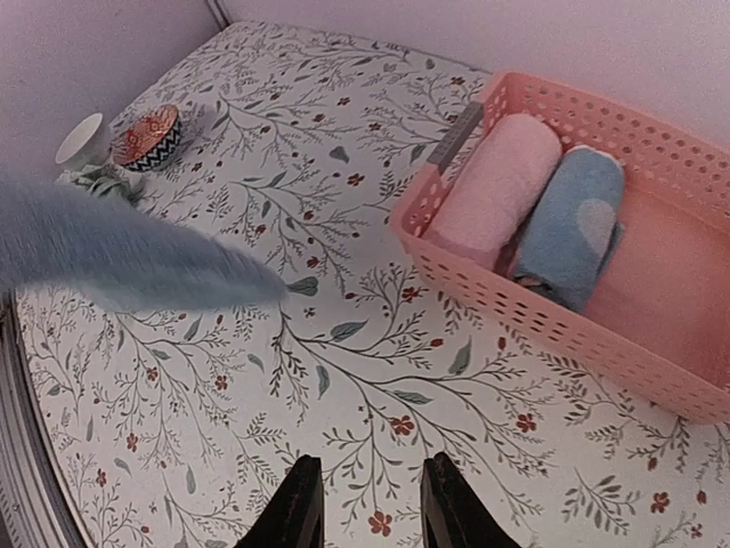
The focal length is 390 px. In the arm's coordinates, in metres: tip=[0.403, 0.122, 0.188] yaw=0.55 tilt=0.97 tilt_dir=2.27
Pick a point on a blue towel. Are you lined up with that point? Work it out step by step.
Blue towel: at (574, 231)
Going straight down, the gripper lands at: (428, 468)
Gap right in the image: about 0.122 m
Gap up in the image: about 0.143 m
Image right, in the arm's axes = (cos(yaw), sin(yaw)) = (cos(0.55), sin(0.55)) = (0.853, 0.523)
Image up, in the arm's axes = (-sin(yaw), cos(yaw)) = (-0.523, 0.853)
Move = gap right * image right + gap up * image up = 0.122 * (0.853, 0.523) + 0.143 * (-0.523, 0.853) = (0.029, 0.186) m
Target = tip + move = (0.403, 0.122) + (0.029, 0.186) = (0.432, 0.308) m
Distance to move = sqrt(0.029^2 + 0.186^2) = 0.188 m
Lined up (within 0.02 m)? 0.188 >= 0.02, so no
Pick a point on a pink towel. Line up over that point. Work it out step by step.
Pink towel: at (505, 176)
Going straight down, the gripper lands at: (428, 468)
Gap right in the image: about 0.082 m
Gap up in the image: about 0.197 m
Image right, in the arm's axes = (cos(yaw), sin(yaw)) = (cos(0.55), sin(0.55)) = (0.853, 0.523)
Image up, in the arm's axes = (-sin(yaw), cos(yaw)) = (-0.523, 0.853)
Move = gap right * image right + gap up * image up = 0.082 * (0.853, 0.523) + 0.197 * (-0.523, 0.853) = (-0.033, 0.211) m
Target = tip + move = (0.403, 0.122) + (-0.033, 0.211) = (0.370, 0.333) m
Distance to move = sqrt((-0.033)^2 + 0.211^2) = 0.214 m
Already lined up (within 0.02 m)? 0.214 >= 0.02, so no
